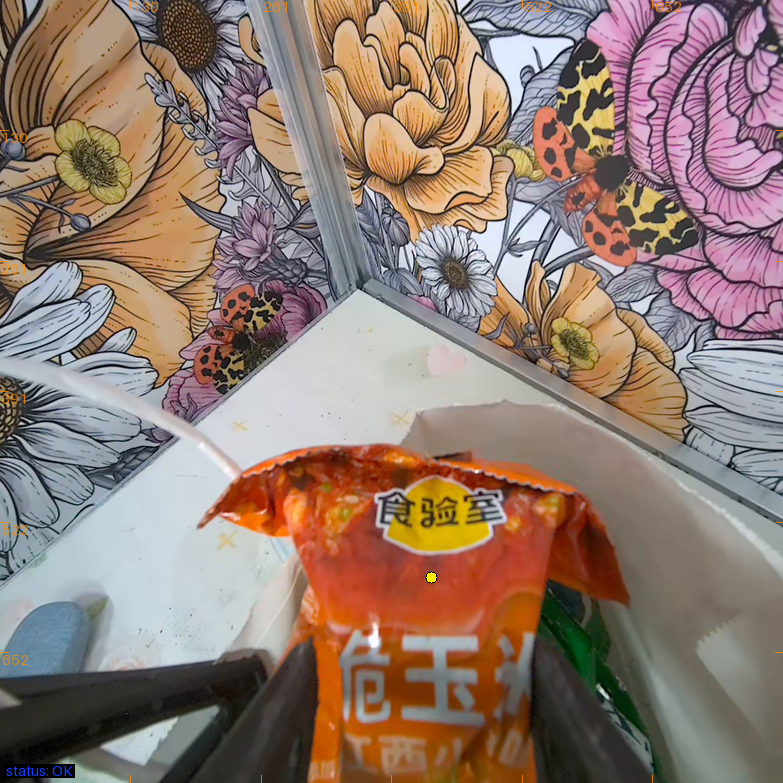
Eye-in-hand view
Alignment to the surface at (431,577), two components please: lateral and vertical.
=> Go 0.3cm to the right and 2.2cm up.
